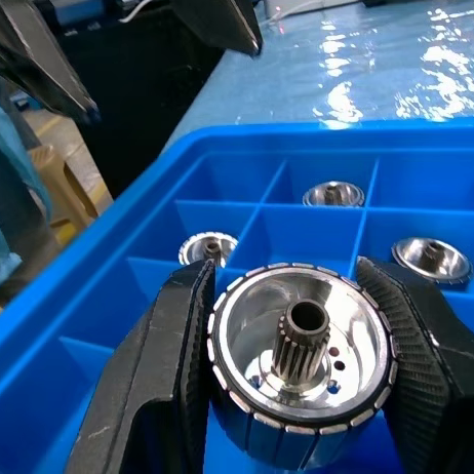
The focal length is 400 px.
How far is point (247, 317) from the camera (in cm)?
8.5
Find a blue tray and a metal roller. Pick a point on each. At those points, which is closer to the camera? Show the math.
Blue tray: pixel (2, 411), depth: about 14.4 cm
Metal roller: pixel (301, 350), depth: about 7.1 cm
Compare the depths: 7.1 < 14.4
Closer to the camera: metal roller
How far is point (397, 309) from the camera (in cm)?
8.0
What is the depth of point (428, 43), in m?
0.499
